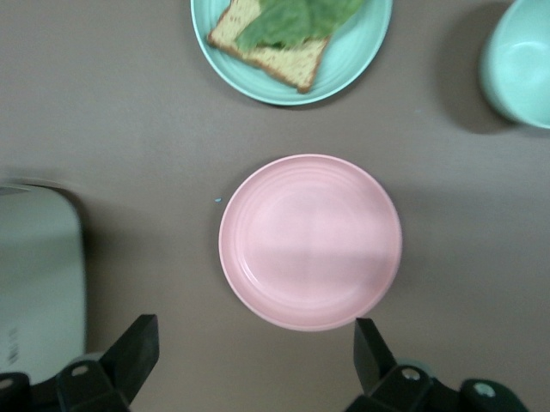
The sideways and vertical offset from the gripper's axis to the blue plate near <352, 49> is 8.9 cm to the right and 21.4 cm up.
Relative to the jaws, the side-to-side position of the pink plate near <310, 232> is 4.8 cm to the right.
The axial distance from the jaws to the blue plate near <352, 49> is 20.3 cm.
